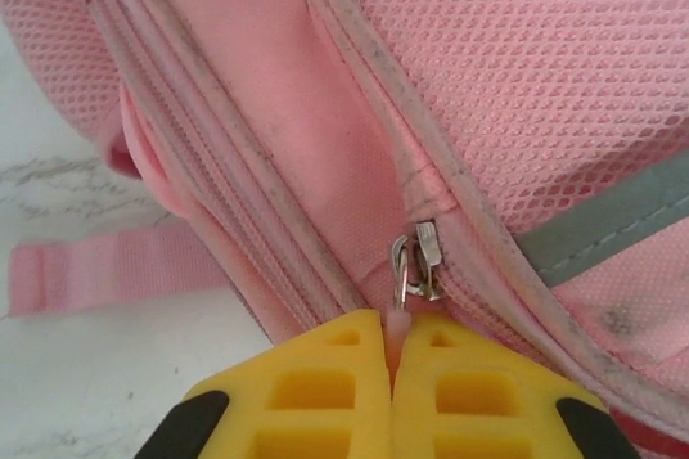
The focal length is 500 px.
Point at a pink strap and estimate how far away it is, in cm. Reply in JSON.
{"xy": [147, 262], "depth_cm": 18.6}
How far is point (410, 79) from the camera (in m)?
0.077
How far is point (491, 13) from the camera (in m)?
0.076
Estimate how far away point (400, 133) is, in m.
0.079
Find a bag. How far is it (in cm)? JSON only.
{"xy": [532, 80], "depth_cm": 7.5}
